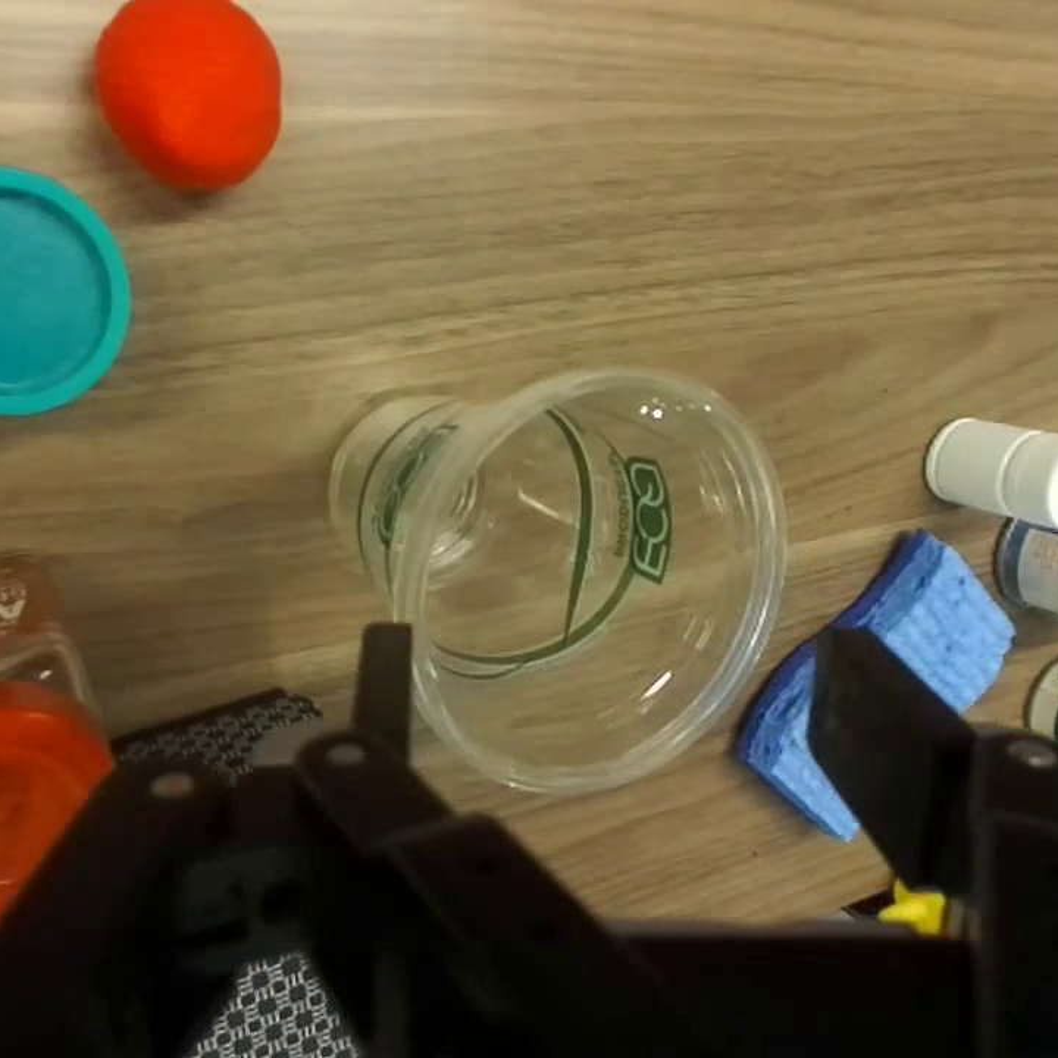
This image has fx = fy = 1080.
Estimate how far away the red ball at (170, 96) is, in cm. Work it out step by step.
Actual span ≈ 4.2 cm
Edge pixels: (96, 96), (281, 96)
Span in the image = 281 - 96 = 185 px
Distance from the camera = focal length × actual span / span in the image = 1080 × 4.2 / 185 = 24.5 cm
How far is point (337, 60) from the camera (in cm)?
29.5
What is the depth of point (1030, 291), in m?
0.418
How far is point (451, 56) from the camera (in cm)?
30.7
